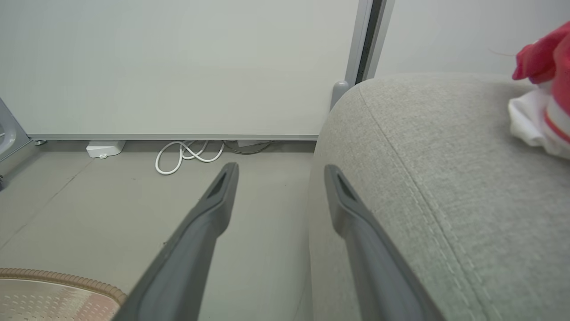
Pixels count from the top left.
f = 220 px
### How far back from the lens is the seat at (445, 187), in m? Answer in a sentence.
The seat at (445, 187) has a depth from the camera of 0.123 m.

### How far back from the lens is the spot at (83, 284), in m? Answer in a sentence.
The spot at (83, 284) has a depth from the camera of 0.252 m.

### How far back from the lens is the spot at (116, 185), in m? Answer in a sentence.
The spot at (116, 185) has a depth from the camera of 0.587 m.

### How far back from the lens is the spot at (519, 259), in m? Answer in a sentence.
The spot at (519, 259) has a depth from the camera of 0.085 m.

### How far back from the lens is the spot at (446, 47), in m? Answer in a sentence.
The spot at (446, 47) has a depth from the camera of 0.498 m.

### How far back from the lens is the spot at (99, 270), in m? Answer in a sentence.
The spot at (99, 270) has a depth from the camera of 0.411 m.

